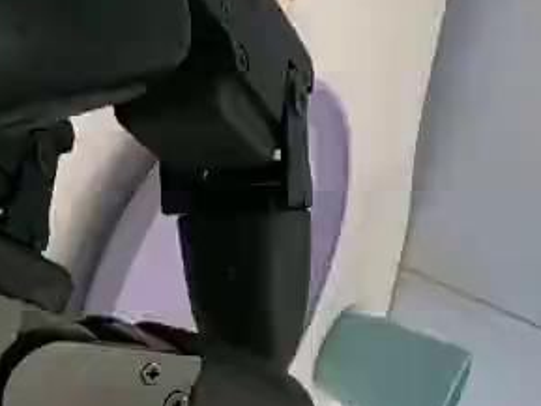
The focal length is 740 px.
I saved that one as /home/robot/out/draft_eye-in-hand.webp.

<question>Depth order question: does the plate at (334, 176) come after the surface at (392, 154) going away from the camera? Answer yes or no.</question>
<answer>No</answer>
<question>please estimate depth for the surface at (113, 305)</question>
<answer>Close to 9.3 inches.</answer>
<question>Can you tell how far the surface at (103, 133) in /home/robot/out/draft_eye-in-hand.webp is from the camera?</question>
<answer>Roughly 9.3 inches from the viewpoint.</answer>
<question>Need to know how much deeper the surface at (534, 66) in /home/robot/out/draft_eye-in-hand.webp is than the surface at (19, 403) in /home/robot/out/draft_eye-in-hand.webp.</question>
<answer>The surface at (534, 66) in /home/robot/out/draft_eye-in-hand.webp sits 17.3 inches further back.</answer>
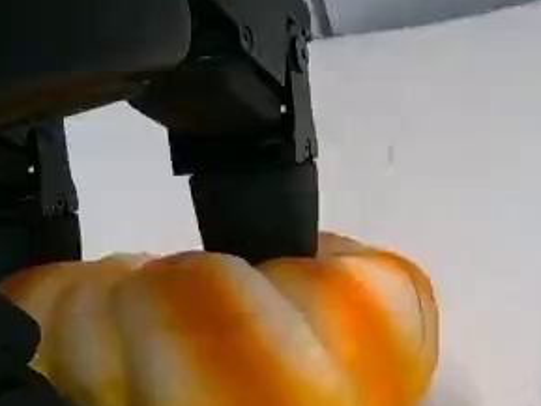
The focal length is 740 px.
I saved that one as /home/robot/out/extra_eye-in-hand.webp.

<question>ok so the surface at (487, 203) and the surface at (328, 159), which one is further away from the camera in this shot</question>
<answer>The surface at (328, 159) is the farther one.</answer>
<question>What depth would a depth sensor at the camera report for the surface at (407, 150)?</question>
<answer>I'd say 11.6 inches.</answer>
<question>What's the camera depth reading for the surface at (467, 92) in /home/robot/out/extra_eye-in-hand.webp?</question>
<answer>About 12.8 inches from the camera.</answer>
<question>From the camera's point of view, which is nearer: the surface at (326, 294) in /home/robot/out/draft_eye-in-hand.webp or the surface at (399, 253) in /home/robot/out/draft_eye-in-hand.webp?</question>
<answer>The surface at (326, 294) in /home/robot/out/draft_eye-in-hand.webp sits closer.</answer>
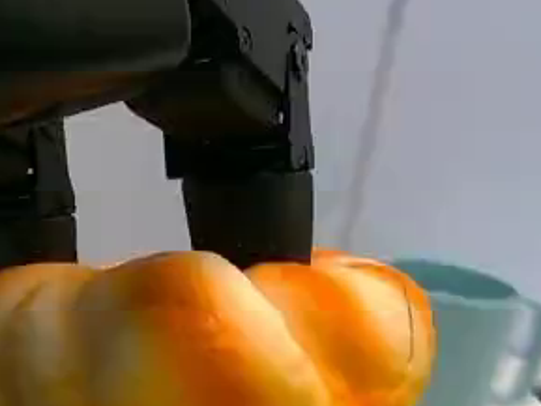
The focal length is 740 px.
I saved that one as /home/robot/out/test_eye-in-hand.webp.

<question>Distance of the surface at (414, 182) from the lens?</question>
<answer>About 20.1 inches from the camera.</answer>
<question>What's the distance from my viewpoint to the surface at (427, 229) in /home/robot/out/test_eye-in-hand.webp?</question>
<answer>It's about 20.7 inches away.</answer>
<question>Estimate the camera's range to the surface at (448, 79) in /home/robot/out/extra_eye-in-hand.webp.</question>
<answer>Looks like 13.5 inches.</answer>
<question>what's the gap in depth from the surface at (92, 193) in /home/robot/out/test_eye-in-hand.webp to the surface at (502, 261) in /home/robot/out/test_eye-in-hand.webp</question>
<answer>Around 3.9 inches, I think.</answer>
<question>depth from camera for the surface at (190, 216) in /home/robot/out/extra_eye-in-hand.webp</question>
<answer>The surface at (190, 216) in /home/robot/out/extra_eye-in-hand.webp sits about 11.9 inches away.</answer>
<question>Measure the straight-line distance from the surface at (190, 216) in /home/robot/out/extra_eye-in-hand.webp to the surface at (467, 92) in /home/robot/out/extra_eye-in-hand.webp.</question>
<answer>Close to 5.1 inches.</answer>
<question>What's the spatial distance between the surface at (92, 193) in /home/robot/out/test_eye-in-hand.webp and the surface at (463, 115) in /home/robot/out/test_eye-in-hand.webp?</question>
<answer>~9.7 inches</answer>
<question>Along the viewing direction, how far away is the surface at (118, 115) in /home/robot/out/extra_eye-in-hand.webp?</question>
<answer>Close to 17.9 inches.</answer>
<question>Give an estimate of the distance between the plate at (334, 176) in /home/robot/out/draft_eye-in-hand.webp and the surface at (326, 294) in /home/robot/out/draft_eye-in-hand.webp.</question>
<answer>Best guess: 6.3 inches.</answer>
